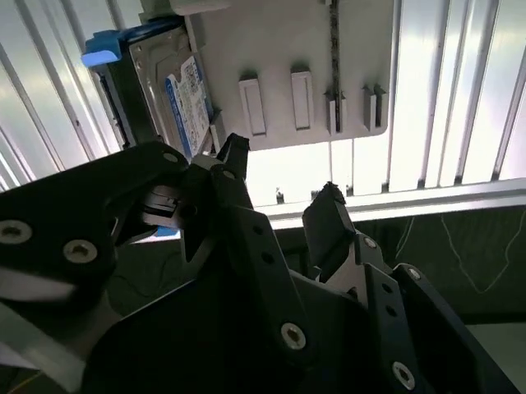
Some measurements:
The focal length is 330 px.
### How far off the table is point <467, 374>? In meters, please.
0.274 m

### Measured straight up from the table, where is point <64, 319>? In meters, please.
0.284 m

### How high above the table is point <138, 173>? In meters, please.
0.243 m

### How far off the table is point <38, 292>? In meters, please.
0.283 m

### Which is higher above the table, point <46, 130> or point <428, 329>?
point <428, 329>

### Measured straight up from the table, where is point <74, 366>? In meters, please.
0.291 m

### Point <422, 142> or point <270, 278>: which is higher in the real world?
point <270, 278>

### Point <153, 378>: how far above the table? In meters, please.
0.292 m

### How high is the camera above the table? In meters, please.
0.321 m

